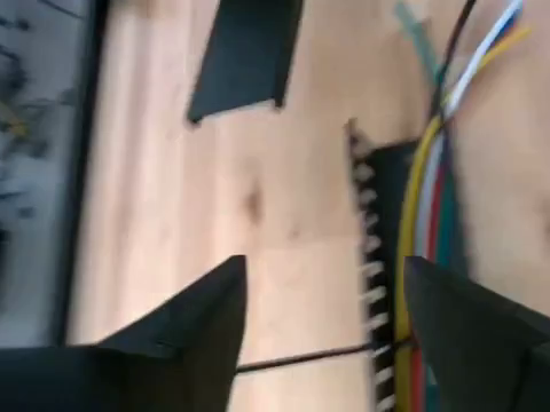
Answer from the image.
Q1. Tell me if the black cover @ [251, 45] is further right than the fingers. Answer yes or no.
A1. No.

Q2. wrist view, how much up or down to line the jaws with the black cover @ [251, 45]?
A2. Up 2.7 inches.

